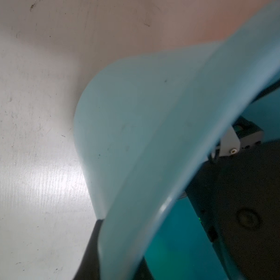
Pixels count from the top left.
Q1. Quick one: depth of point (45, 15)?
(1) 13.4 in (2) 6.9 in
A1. (2) 6.9 in

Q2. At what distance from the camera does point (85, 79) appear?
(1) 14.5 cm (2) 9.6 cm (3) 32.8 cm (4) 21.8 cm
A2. (4) 21.8 cm

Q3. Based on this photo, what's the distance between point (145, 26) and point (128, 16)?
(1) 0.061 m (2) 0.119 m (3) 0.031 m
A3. (3) 0.031 m

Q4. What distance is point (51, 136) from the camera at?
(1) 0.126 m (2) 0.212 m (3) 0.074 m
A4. (2) 0.212 m

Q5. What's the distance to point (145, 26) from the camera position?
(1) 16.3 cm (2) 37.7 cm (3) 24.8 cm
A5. (3) 24.8 cm

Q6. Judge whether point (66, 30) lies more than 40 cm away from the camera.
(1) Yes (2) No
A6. (2) No

